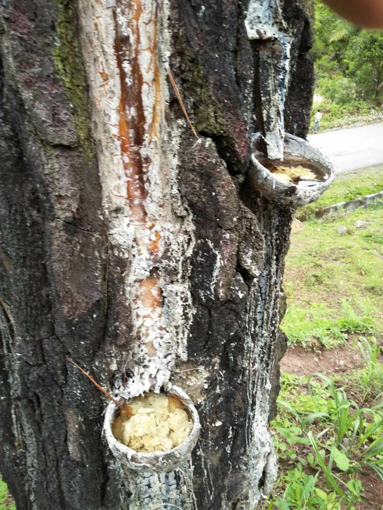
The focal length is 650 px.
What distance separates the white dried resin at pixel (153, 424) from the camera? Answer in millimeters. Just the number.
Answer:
834
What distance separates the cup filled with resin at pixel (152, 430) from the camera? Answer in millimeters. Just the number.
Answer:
824
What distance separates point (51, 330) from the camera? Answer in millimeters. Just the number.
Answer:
836
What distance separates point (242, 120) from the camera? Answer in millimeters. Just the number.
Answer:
811
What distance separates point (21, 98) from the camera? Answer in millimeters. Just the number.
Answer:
732
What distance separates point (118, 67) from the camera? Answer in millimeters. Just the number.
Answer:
769
